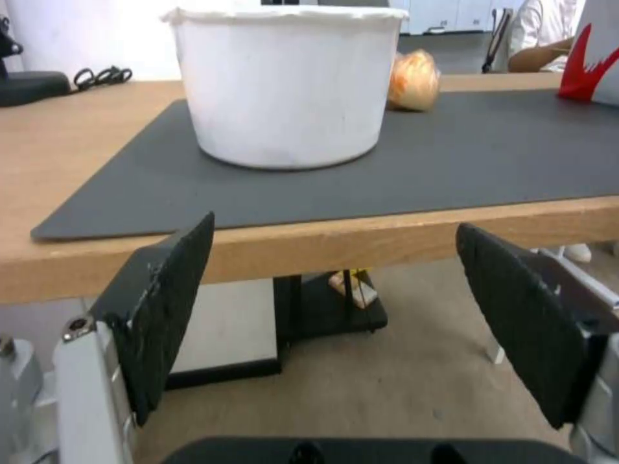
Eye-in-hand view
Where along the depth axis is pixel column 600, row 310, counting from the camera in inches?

That's 3.1 inches.

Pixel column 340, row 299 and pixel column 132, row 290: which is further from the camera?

It's pixel column 340, row 299.

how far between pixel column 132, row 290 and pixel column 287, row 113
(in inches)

Straight line: 7.4 inches.

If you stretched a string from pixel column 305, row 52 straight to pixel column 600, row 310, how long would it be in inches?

That's roughly 8.1 inches.

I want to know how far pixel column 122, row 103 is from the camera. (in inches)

Its depth is about 21.1 inches.

